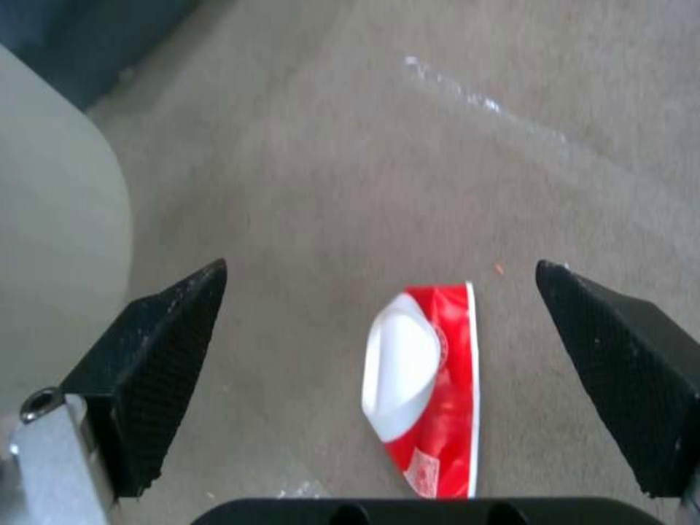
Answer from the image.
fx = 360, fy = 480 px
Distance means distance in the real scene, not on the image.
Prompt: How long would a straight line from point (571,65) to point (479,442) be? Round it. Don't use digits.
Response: Fifteen inches

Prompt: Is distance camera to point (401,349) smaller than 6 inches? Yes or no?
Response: No

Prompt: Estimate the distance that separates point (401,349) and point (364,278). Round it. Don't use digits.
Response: Four inches

